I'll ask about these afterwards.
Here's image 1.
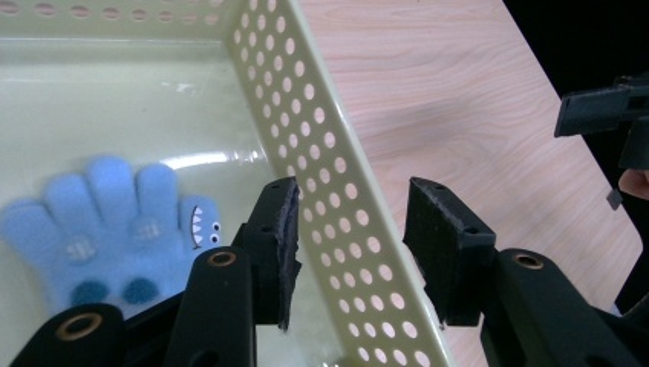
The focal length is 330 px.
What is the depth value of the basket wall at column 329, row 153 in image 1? around 18 cm
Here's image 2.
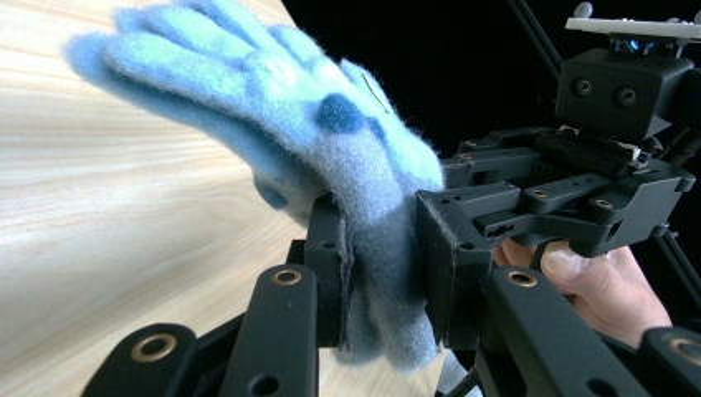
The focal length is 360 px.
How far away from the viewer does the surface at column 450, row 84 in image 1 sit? around 39 cm
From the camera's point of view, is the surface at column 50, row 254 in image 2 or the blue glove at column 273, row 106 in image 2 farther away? the surface at column 50, row 254 in image 2
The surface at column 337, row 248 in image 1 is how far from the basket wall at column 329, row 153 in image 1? around 6 cm
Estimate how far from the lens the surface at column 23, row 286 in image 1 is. around 15 cm
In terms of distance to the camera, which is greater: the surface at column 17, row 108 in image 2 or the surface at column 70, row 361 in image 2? the surface at column 17, row 108 in image 2
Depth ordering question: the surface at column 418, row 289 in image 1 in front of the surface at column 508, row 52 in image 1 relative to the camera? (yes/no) yes
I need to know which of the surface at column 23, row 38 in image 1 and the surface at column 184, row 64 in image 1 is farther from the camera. the surface at column 184, row 64 in image 1
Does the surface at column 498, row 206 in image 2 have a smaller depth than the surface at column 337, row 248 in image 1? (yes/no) yes
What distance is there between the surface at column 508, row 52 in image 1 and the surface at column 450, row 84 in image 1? around 19 cm
